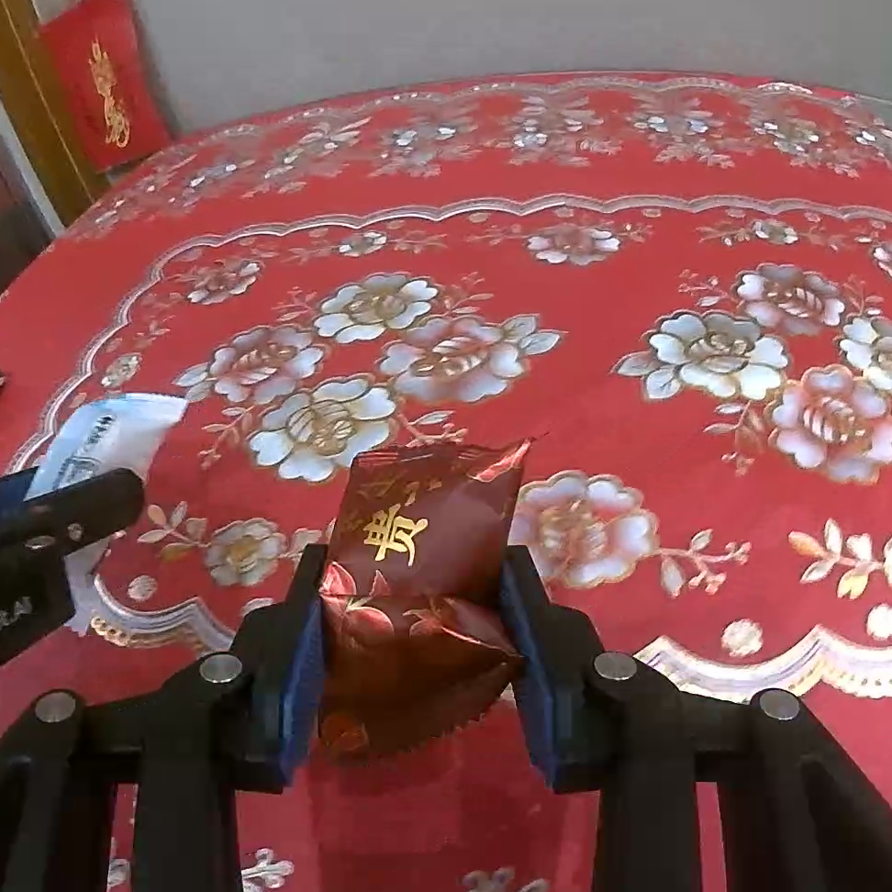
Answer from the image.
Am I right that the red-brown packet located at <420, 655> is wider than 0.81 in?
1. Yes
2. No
1.
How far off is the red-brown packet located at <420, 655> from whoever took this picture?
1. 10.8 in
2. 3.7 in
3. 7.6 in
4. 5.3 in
2.
